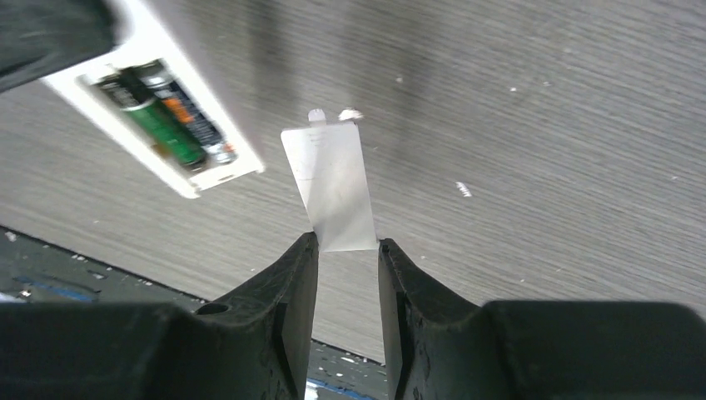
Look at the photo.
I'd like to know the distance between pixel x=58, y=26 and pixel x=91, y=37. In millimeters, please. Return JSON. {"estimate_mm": 6}
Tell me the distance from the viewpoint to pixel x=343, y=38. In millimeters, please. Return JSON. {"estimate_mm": 142}
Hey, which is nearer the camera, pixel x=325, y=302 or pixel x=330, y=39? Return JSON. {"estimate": "pixel x=330, y=39"}
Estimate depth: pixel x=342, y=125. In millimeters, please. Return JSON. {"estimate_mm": 107}
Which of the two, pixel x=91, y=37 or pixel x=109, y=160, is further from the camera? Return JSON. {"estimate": "pixel x=109, y=160"}
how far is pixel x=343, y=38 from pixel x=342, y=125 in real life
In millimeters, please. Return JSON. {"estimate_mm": 55}
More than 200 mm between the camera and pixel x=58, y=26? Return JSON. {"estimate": false}
